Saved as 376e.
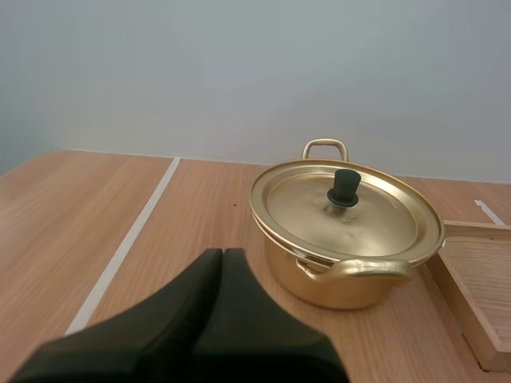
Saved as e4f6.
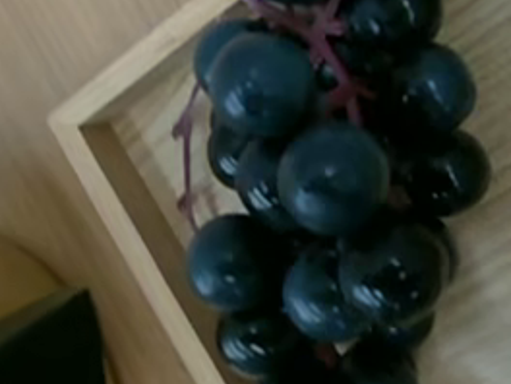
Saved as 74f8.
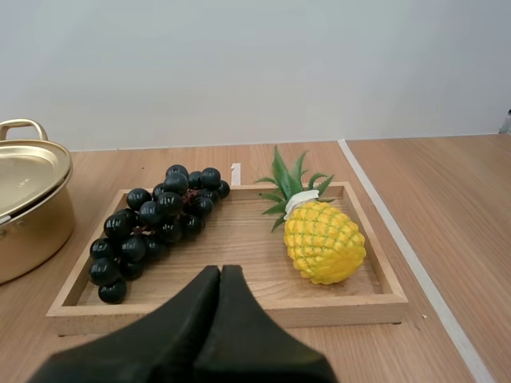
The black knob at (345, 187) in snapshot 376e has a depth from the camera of 27 centimetres.
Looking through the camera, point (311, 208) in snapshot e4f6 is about 14 centimetres away.
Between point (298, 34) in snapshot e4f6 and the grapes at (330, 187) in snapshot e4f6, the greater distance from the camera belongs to point (298, 34) in snapshot e4f6.
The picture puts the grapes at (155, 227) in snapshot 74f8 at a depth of 26 centimetres.
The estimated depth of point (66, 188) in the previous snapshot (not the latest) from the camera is 27 centimetres.
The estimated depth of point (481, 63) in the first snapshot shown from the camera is 41 centimetres.
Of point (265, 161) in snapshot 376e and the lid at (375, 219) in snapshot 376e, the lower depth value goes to the lid at (375, 219) in snapshot 376e.
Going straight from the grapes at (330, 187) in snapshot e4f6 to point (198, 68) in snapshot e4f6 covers 6 centimetres.
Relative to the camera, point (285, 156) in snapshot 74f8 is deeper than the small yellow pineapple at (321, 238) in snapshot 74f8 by 23 centimetres.
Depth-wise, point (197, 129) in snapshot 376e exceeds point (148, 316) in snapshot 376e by 41 centimetres.
